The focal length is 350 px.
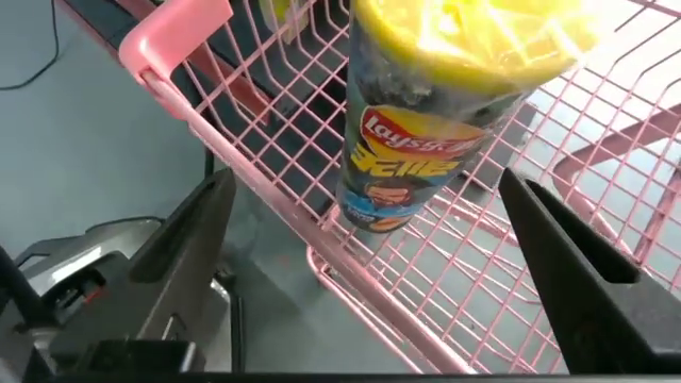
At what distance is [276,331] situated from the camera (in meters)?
0.81

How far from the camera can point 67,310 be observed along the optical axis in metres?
0.67

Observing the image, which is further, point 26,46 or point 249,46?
point 26,46

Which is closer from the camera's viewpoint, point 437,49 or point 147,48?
point 437,49

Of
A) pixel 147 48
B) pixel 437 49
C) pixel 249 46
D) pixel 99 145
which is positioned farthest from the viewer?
pixel 99 145

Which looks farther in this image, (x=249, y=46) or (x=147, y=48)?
(x=249, y=46)

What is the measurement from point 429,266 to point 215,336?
49.4 cm

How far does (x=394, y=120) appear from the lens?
11.7 cm

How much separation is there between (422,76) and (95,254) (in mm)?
771

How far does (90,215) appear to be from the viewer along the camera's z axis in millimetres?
942

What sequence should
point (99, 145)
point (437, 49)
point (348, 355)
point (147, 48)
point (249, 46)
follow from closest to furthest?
point (437, 49)
point (147, 48)
point (249, 46)
point (348, 355)
point (99, 145)

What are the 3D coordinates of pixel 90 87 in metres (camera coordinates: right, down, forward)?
(-0.758, -0.319, 1.075)

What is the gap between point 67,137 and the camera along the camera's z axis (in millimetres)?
1027

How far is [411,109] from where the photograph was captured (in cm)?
10.6

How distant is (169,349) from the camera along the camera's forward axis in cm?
6.3

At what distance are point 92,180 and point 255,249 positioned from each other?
1.702 feet

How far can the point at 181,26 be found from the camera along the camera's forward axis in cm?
19.4

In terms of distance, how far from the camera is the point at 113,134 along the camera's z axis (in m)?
1.01

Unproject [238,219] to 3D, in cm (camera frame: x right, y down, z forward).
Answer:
(-25.5, 7.5, 91.1)

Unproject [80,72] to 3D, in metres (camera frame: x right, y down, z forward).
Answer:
(-0.809, -0.373, 1.099)

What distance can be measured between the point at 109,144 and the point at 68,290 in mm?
491

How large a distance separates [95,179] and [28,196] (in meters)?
0.20

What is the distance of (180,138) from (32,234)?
0.47m
